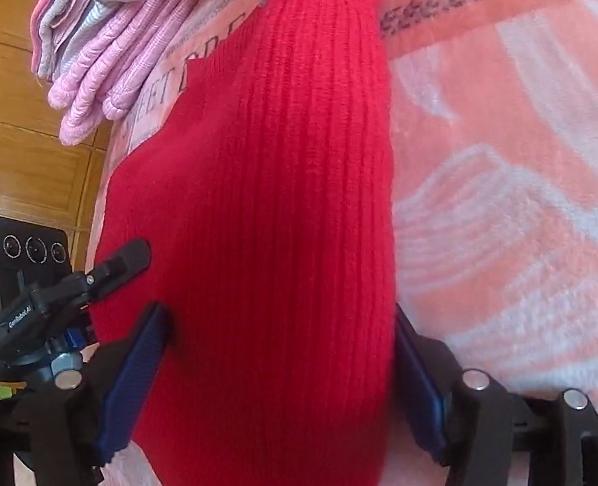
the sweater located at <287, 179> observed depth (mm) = 89
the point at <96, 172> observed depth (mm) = 1508
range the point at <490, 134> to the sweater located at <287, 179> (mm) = 61
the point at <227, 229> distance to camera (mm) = 96
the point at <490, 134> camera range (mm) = 94
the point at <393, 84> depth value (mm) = 125
